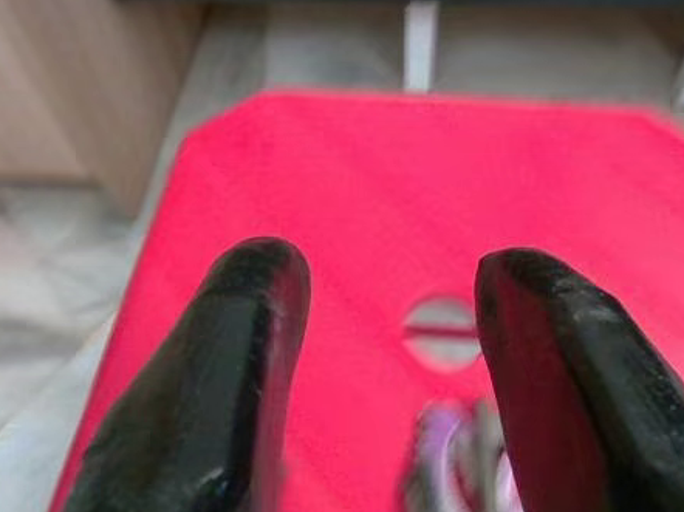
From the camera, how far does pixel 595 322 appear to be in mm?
67

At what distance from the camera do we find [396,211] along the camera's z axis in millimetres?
265

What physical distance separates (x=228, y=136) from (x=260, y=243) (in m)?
0.23

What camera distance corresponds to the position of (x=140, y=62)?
32.91 inches

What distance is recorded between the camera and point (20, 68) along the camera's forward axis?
63.4cm

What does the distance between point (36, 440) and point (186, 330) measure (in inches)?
28.66

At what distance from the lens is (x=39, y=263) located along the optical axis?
0.83 metres

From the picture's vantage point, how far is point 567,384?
0.06 m

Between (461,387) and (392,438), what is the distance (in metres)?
0.03

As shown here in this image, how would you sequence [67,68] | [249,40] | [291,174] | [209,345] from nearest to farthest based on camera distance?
[209,345] → [291,174] → [67,68] → [249,40]

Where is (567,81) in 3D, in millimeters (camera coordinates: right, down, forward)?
(337, -261, 922)

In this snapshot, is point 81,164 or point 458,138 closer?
point 458,138

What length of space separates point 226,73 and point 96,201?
0.948ft

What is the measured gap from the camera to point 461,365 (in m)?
0.23

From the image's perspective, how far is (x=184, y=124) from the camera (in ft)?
3.07

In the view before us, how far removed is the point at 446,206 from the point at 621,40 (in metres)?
0.86

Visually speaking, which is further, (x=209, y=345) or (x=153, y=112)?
(x=153, y=112)

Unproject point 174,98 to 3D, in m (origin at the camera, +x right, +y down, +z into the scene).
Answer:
(-0.248, -0.233, 0.940)

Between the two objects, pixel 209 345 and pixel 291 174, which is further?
pixel 291 174

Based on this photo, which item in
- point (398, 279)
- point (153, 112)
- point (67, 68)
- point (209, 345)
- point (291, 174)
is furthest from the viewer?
point (153, 112)

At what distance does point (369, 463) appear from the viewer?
206 mm

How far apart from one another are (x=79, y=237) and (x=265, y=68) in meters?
0.38

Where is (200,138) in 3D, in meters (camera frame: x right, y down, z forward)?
(-0.069, -0.057, 0.308)
